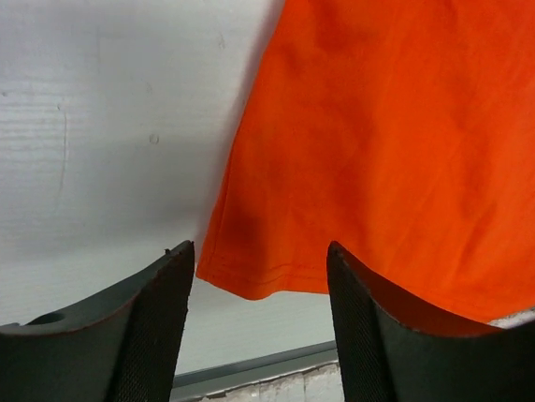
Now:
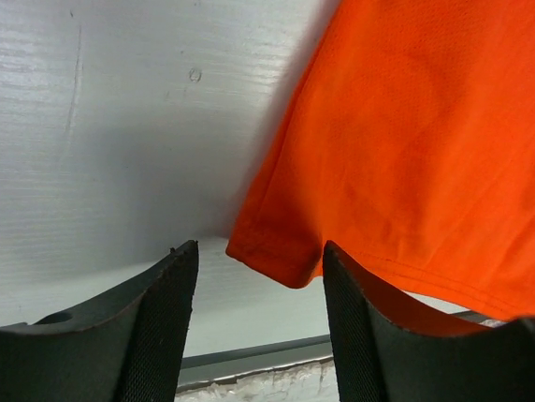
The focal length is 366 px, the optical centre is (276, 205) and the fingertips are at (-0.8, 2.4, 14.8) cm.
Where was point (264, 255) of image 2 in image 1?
[231, 276]
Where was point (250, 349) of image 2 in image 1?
[235, 365]
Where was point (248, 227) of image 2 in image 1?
[211, 252]
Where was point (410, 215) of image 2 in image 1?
[356, 231]
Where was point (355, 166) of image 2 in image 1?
[298, 195]
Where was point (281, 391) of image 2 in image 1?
out of view
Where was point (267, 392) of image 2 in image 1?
out of view
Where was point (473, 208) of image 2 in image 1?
[416, 221]
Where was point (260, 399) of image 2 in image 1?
out of view
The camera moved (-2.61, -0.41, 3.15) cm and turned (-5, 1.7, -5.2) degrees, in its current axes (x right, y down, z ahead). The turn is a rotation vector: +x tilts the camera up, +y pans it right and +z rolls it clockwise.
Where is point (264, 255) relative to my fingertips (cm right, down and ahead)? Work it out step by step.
Same point in image 1: (231, 276)
Lens distortion: small
With the camera's turn undone = (231, 276) rotated by (5, -1.7, 5.2) degrees = (216, 239)
Disparity in x = 216 - 264 = -48 px
Pixels from centre = 216 - 276 = -60 px
Depth = (focal length * move right - pixels from centre * move ahead) / disparity = (366 * (-2.61) - (-60) * 3.15) / (-48) = (-955.26 - (-189)) / (-48) = -766.26 / (-48) = 16.0 cm
Right of the camera = (x - centre x) * depth / focal length = (264 - 276) * 16.0 / 366 = -0.5 cm
Down from the camera = (y - centre y) * depth / focal length = (255 - 205) * 16.0 / 366 = 2.2 cm
From the fingertips = (right, down, depth) - fingertips = (-0.5, 2.2, 16.0) - (-0.8, 2.4, 14.8) = (0.3, -0.2, 1.2) cm
Between the fingers? maybe
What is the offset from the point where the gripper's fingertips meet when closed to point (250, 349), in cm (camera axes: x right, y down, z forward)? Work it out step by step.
Same point in image 1: (235, 365)
Lens distortion: small
With the camera's turn undone = (235, 365) rotated by (5, -1.7, 5.2) degrees = (213, 324)
Disparity in x = 213 - 250 = -37 px
Pixels from centre = 213 - 276 = -63 px
Depth = (focal length * move right - pixels from centre * move ahead) / disparity = (366 * (-2.61) - (-63) * 3.15) / (-37) = (-955.26 - (-198.45)) / (-37) = -756.81 / (-37) = 20.5 cm
Right of the camera = (x - centre x) * depth / focal length = (250 - 276) * 20.5 / 366 = -1.5 cm
Down from the camera = (y - centre y) * depth / focal length = (349 - 205) * 20.5 / 366 = 8.1 cm
From the fingertips = (right, down, depth) - fingertips = (-1.5, 8.1, 20.5) - (-0.8, 2.4, 14.8) = (-0.7, 5.7, 5.7) cm
Between the fingers? no
